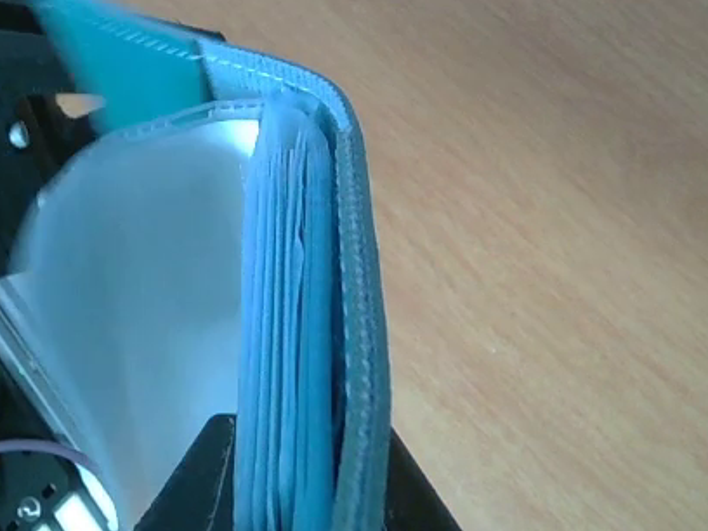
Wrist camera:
Q: What is the depth value of the surface at (377, 37), in centimeters?
A: Around 44.3cm.
Q: Depth reading at the surface at (245, 504), in centimeters?
A: Around 6.9cm.
Q: is the surface at (358, 323) nearer to camera compared to the surface at (465, 262)
(yes/no)
A: Yes.
Q: Is the surface at (653, 37) out past 30cm from the camera? (yes/no)
A: Yes.
Q: Is the surface at (686, 514) in excess of 20cm from the lens? (yes/no)
A: Yes.
